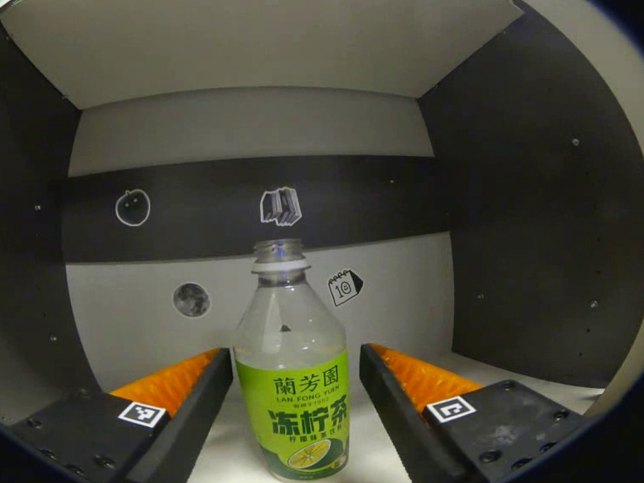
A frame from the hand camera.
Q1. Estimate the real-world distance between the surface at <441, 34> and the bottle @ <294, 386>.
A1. ~14.7 inches

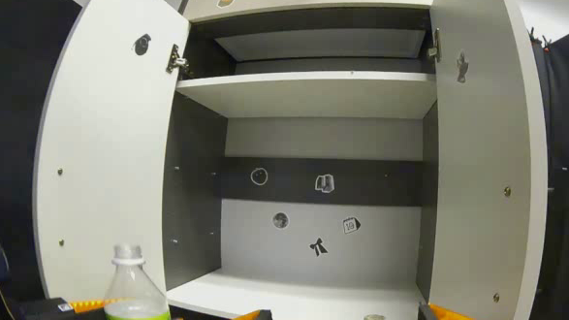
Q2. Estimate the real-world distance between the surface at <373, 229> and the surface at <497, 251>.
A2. ~17.9 inches

